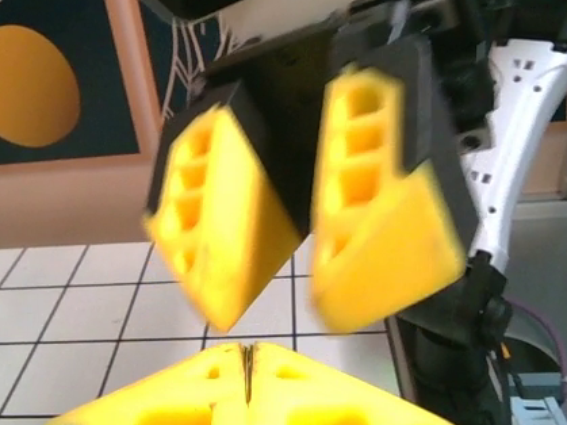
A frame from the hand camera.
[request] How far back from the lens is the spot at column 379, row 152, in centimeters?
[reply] 12.5 cm
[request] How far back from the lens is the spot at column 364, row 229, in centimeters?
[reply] 11.8 cm
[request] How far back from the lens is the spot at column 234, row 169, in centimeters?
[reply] 15.5 cm
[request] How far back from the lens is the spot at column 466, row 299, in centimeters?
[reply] 43.6 cm
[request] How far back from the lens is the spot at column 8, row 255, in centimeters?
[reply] 76.8 cm
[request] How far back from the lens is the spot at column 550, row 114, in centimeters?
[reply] 45.5 cm
